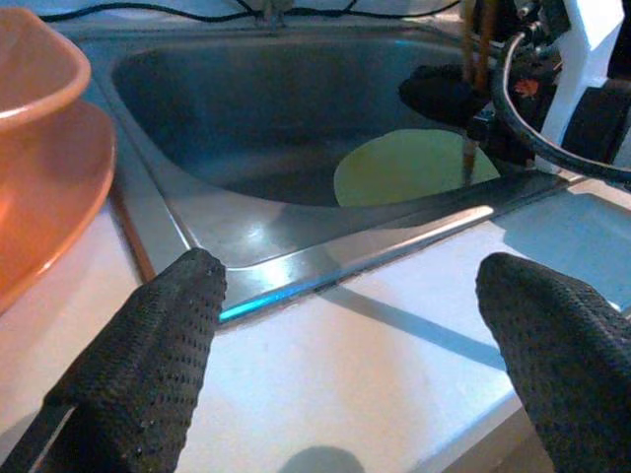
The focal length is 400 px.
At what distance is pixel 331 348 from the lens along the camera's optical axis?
136 millimetres

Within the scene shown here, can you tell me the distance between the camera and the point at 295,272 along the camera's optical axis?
160 mm

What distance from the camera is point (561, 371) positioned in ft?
0.222

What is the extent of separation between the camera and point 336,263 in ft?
0.547

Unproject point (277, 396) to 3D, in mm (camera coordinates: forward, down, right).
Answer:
(121, 49, -12)

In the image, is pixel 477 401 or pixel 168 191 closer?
pixel 477 401

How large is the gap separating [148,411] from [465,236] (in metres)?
0.168

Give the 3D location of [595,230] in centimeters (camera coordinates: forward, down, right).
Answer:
(20.9, -0.3, 14.7)

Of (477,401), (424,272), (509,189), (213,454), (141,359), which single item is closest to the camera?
(141,359)

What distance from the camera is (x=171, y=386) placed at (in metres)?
0.068

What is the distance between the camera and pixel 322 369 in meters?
0.130

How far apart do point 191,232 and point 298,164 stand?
1.327 feet

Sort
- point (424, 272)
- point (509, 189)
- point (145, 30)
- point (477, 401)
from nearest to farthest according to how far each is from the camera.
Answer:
point (477, 401)
point (424, 272)
point (509, 189)
point (145, 30)

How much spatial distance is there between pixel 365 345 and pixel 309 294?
3.0 cm

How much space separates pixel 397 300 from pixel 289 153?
44.0 centimetres

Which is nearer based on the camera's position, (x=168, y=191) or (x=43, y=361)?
(x=43, y=361)

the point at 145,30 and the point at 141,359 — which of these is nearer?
the point at 141,359

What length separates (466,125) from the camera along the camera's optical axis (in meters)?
0.241

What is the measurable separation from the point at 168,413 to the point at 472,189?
200mm

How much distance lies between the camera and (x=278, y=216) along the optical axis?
19.2cm

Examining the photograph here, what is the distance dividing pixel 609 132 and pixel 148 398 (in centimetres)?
22.8

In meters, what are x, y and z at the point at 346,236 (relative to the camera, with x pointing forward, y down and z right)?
(0.183, 0.000, 0.014)

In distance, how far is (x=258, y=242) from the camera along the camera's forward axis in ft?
0.573
